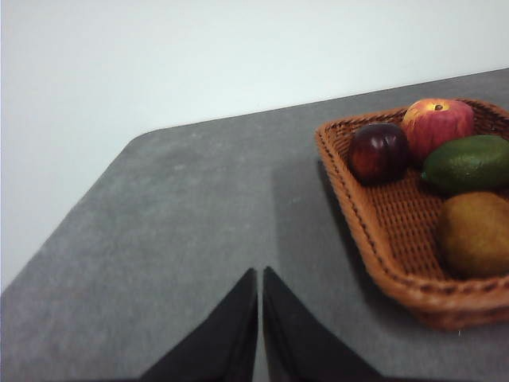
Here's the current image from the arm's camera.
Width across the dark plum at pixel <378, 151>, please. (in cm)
around 6.1 cm

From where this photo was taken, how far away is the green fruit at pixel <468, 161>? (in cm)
around 31.6 cm

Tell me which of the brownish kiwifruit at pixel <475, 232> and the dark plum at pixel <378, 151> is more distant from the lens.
the dark plum

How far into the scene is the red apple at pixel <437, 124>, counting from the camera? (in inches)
around 14.1 in

